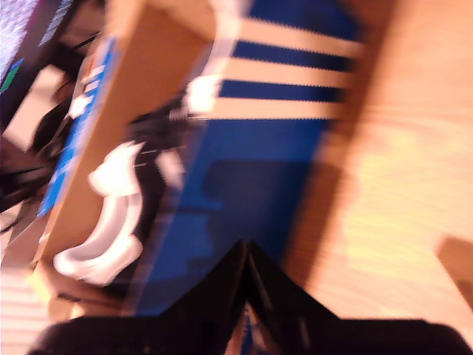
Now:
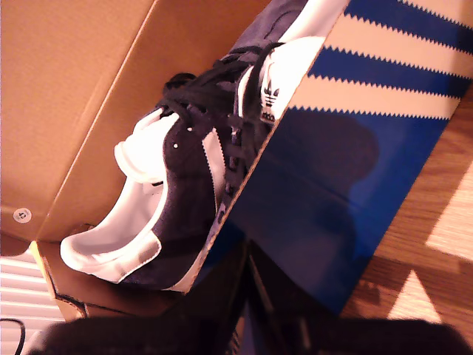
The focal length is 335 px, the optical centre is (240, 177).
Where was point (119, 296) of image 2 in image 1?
[105, 294]
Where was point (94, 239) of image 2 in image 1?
[84, 251]
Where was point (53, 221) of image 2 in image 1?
[51, 244]
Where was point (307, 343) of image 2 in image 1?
on the gripper
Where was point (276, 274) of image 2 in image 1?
on the gripper
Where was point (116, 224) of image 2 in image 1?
[101, 238]
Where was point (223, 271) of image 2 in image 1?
on the gripper
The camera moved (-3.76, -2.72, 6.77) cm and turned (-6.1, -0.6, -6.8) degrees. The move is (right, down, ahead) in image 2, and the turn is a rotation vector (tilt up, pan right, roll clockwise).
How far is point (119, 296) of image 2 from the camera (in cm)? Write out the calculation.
Match in image 1: (105, 294)
Lens distortion: small
Corrected for the turn = (105, 294) rotated by (6.1, 0.6, 6.8) degrees = (102, 239)
Disparity in y = 239 - 296 = -57 px
Pixels from centre = 239 - 177 = 62 px
Depth = (focal length * move down - pixels from centre * move ahead) / disparity = (335 * (-2.72) - 62 * 6.77) / (-57) = (-911.2 - 419.74) / (-57) = -1330.94 / (-57) = 23.3 cm
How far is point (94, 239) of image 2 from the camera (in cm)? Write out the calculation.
Match in image 1: (84, 251)
Lens distortion: small
Corrected for the turn = (84, 251) rotated by (6.1, 0.6, 6.8) degrees = (85, 196)
Disparity in y = 196 - 239 = -43 px
Pixels from centre = 196 - 177 = 19 px
Depth = (focal length * move down - pixels from centre * move ahead) / disparity = (335 * (-2.72) - 19 * 6.77) / (-43) = (-911.2 - 128.63) / (-43) = -1039.83 / (-43) = 24.2 cm
